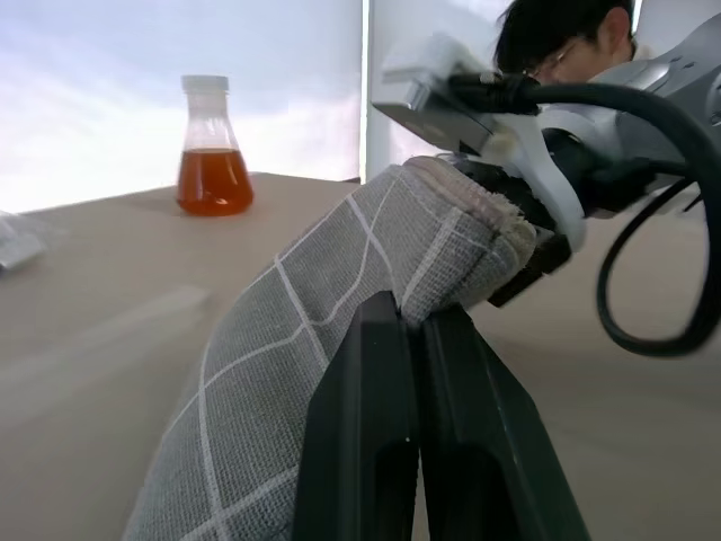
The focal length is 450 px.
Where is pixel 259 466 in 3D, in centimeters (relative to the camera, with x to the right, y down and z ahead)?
(-2.0, 3.8, 8.7)

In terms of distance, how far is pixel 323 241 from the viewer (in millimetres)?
139

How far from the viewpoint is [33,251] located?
38.7 cm

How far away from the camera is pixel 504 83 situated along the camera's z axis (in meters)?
0.136

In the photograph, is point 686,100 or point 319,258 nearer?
point 319,258

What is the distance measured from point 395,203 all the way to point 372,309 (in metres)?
0.040

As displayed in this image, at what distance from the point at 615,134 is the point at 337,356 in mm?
202

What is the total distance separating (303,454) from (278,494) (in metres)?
0.027

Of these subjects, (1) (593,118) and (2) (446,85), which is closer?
(2) (446,85)

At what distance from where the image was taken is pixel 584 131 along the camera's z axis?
0.207 metres

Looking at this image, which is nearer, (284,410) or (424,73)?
(284,410)

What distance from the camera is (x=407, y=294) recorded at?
0.266ft

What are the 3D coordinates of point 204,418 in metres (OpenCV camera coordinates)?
(-0.036, 0.034, 0.104)

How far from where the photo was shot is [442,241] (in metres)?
0.081

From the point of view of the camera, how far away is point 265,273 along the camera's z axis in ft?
0.478

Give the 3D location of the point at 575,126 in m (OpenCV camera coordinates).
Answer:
(0.101, -0.069, 0.207)

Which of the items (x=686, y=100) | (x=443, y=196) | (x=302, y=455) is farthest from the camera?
(x=686, y=100)

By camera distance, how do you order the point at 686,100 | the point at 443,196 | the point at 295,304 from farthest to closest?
1. the point at 686,100
2. the point at 295,304
3. the point at 443,196

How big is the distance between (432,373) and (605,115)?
197mm

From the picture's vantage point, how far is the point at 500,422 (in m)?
0.061

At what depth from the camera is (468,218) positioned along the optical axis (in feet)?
0.263

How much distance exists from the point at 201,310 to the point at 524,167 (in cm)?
22.7

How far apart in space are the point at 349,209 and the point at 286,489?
0.082m
